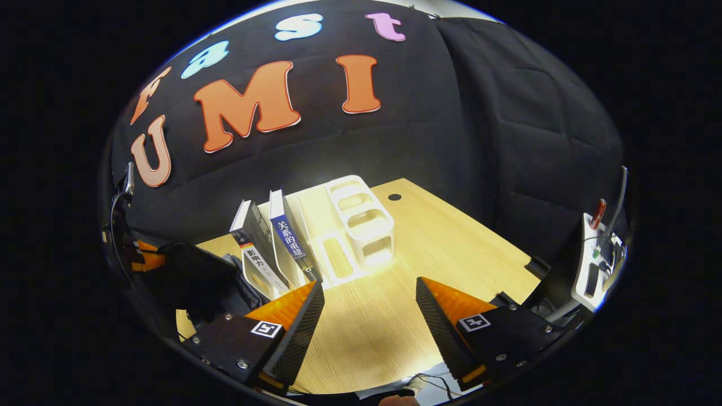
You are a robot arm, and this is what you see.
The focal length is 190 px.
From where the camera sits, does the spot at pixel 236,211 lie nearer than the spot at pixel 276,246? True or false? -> false
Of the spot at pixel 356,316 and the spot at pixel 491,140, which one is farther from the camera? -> spot at pixel 491,140
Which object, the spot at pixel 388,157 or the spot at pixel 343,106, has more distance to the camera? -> spot at pixel 388,157
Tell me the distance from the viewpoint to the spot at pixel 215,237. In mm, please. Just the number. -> 627
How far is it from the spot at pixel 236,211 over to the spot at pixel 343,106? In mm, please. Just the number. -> 627
